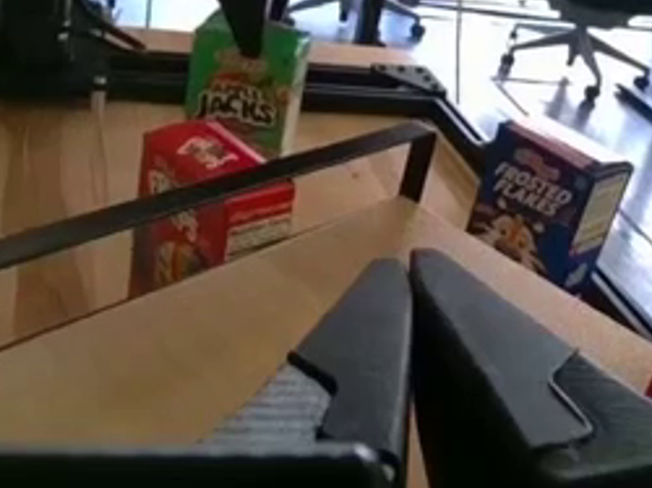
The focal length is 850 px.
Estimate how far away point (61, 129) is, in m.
0.651
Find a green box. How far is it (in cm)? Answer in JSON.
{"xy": [246, 87], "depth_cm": 58.5}
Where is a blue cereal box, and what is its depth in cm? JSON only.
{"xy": [546, 202], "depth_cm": 49.3}
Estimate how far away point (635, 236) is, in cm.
259.2
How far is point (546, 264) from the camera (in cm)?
49.9
